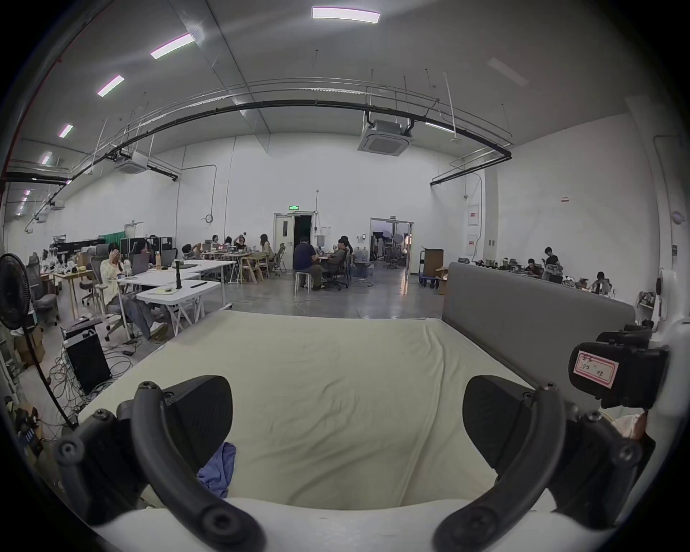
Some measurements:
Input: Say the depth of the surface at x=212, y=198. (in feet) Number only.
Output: 20.5
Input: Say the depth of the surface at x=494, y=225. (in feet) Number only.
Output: 20.4
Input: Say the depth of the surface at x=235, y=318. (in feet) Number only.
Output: 4.7
